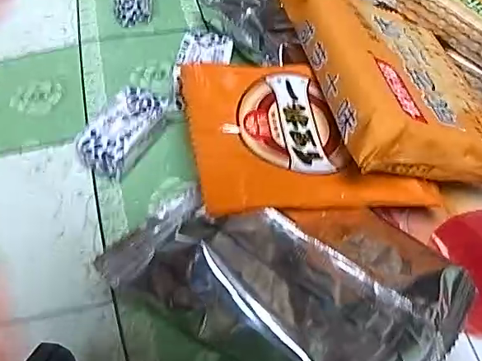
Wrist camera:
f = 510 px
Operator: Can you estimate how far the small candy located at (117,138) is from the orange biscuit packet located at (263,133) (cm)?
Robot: I'd say 5.3 cm.
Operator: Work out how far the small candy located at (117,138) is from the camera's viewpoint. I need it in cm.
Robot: Depth: 16.9 cm.
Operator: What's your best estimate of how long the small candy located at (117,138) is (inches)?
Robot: Best guess, 1.4 in.
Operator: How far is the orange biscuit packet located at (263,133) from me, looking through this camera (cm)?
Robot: Its depth is about 15.7 cm.
